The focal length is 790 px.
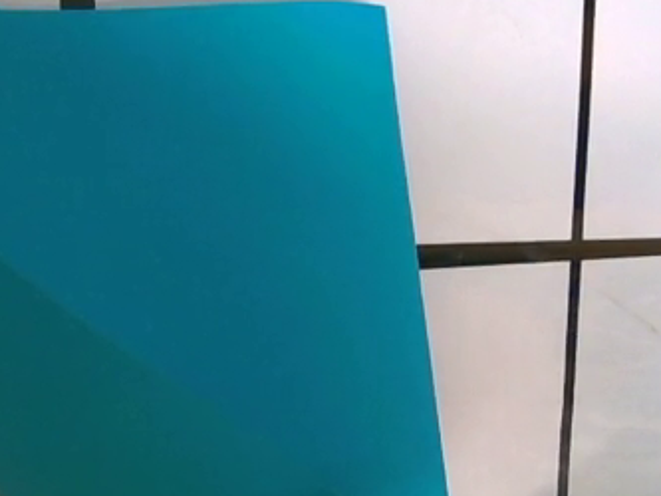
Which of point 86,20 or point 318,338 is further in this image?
point 318,338

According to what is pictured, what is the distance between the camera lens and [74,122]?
0.291ft

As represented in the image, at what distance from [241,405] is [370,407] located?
0.076 ft

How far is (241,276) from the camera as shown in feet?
0.338

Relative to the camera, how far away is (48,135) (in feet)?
0.285

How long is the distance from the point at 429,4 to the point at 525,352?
0.210ft

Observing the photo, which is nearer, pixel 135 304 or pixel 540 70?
pixel 135 304

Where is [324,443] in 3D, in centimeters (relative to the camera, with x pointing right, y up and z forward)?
(-0.1, -2.9, 11.3)

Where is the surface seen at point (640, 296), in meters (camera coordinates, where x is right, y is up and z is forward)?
(0.069, -0.011, 0.172)

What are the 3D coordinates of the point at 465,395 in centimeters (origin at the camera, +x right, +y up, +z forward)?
(2.4, -2.6, 13.5)

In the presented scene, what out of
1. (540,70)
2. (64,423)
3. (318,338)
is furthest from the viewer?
(540,70)

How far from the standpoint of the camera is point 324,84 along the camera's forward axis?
0.109m

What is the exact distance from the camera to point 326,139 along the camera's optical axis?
0.360 feet

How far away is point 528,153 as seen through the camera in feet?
0.469

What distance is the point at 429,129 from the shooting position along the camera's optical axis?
0.126 m

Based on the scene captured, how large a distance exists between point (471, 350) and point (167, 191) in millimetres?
64

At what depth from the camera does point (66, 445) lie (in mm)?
88

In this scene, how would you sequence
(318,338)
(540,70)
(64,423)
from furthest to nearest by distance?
(540,70) > (318,338) > (64,423)

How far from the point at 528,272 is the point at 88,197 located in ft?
0.279

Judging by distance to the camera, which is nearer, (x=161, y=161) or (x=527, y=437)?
(x=161, y=161)

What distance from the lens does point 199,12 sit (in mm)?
97

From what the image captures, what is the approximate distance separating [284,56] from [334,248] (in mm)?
26

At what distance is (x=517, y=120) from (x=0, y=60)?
0.287ft
